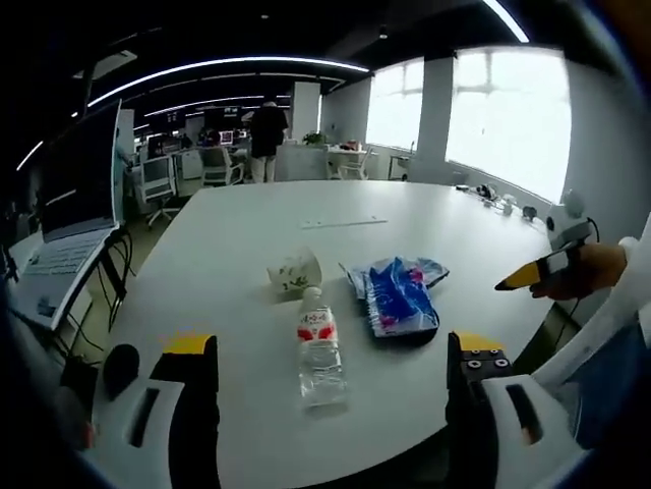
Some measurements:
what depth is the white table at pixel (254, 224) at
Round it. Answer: Its depth is about 62 cm.
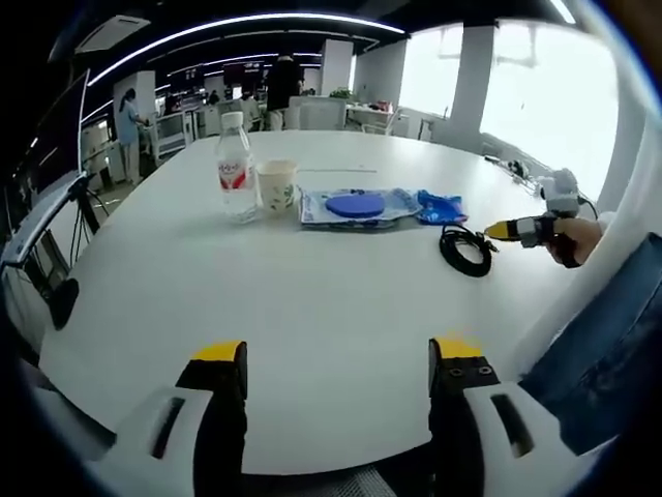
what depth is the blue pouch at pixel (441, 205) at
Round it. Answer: Its depth is about 43 cm.
